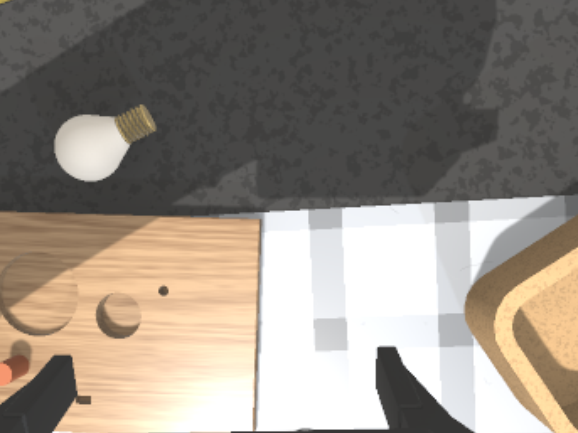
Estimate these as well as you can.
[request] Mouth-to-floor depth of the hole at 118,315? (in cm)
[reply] 1.0
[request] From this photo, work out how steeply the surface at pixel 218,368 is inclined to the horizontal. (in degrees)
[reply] 0
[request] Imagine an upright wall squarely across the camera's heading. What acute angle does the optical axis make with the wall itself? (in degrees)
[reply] 2
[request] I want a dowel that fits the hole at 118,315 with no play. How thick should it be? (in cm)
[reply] 2.2
